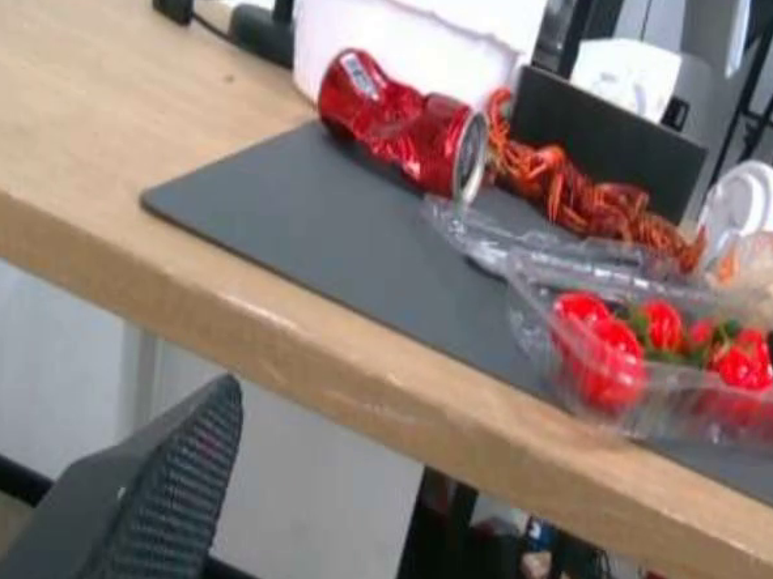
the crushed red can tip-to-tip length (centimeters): 12.8
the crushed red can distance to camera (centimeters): 42.5
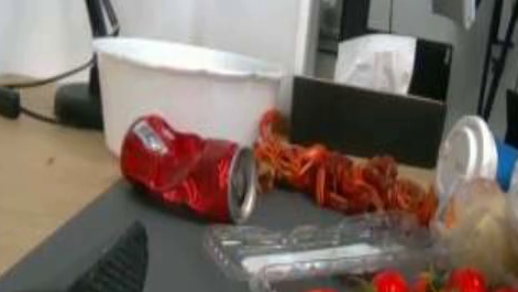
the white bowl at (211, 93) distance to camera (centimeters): 53.6
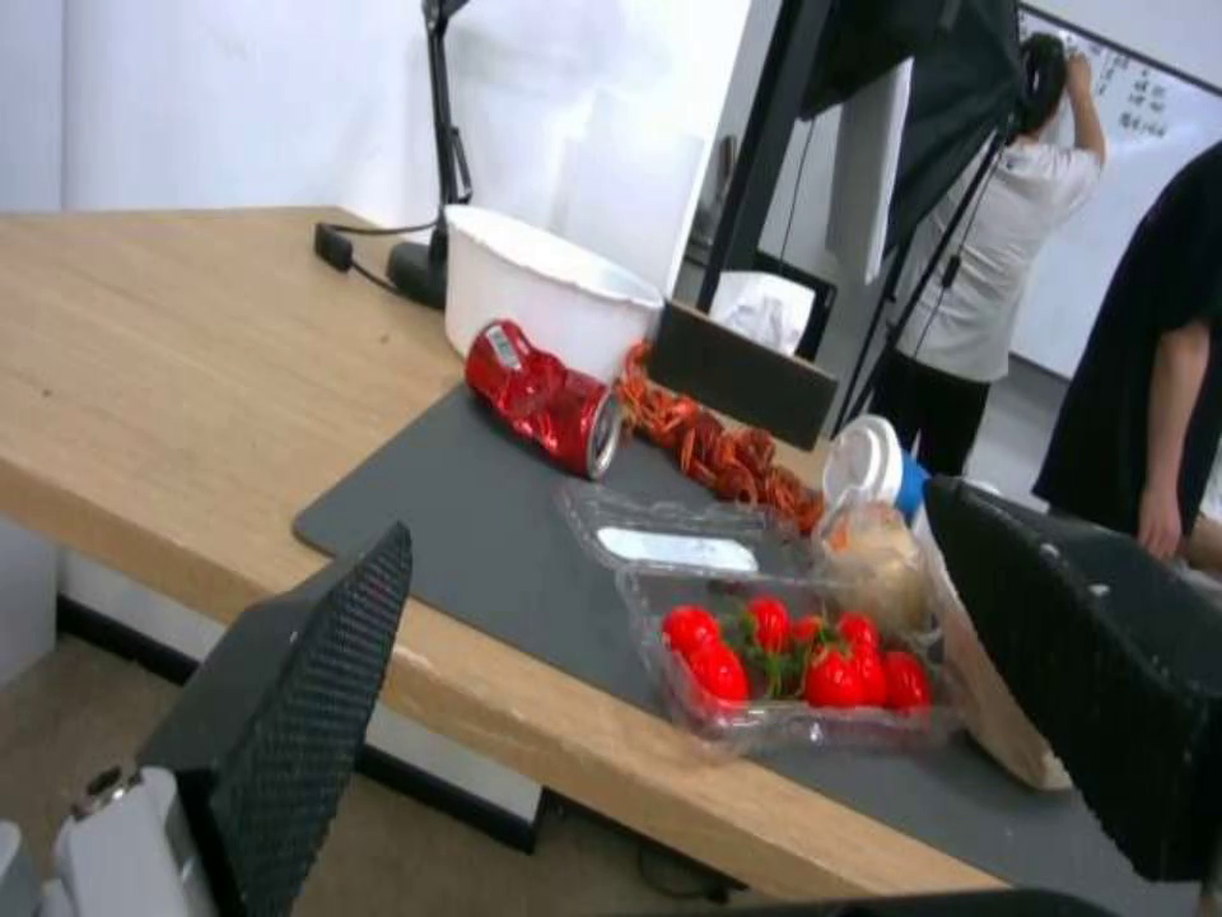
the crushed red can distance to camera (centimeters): 45.4
